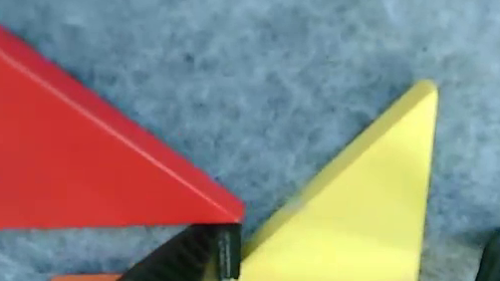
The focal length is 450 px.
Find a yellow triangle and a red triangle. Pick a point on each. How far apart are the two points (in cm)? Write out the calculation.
Yellow triangle: at (332, 262), depth: about 11.5 cm
Red triangle: at (37, 154), depth: about 10.2 cm
Difference across the image: about 7.4 cm
Depth difference = 11.5 - 10.2 = 1.3 cm
Total distance = sqrt(difference across the image^2 + depth difference^2) = sqrt(7.4^2 + 1.3^2) = 7.5 cm
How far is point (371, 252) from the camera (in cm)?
11.4
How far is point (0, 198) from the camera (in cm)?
10.8
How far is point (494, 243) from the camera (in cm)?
10.3
